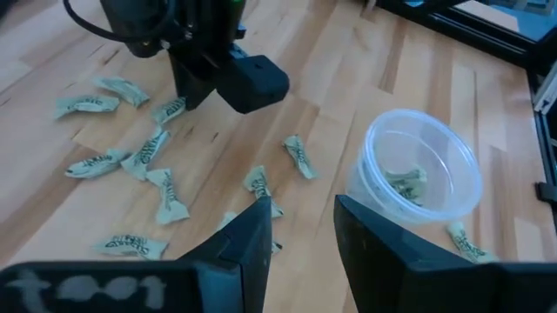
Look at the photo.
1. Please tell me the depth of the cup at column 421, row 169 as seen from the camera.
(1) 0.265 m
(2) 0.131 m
1
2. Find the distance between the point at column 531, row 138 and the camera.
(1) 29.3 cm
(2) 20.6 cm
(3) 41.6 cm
3
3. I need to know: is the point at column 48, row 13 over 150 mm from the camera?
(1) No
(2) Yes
2
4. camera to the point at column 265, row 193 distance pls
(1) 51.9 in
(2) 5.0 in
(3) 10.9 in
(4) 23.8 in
3
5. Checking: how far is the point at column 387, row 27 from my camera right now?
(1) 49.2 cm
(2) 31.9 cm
1
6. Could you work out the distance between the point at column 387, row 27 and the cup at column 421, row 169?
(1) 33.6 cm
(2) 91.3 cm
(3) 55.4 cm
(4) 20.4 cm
1
